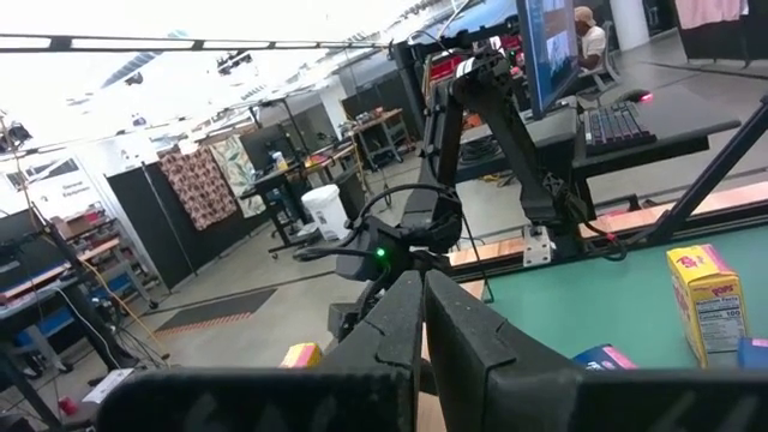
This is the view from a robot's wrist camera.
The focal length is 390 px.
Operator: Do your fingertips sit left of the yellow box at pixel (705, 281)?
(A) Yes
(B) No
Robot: (A) Yes
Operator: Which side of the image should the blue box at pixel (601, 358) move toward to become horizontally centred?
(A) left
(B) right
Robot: (A) left
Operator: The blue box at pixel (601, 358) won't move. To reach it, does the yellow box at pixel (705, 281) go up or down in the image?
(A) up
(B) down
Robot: (B) down
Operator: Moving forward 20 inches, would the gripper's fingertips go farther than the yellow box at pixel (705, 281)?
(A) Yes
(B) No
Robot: (A) Yes
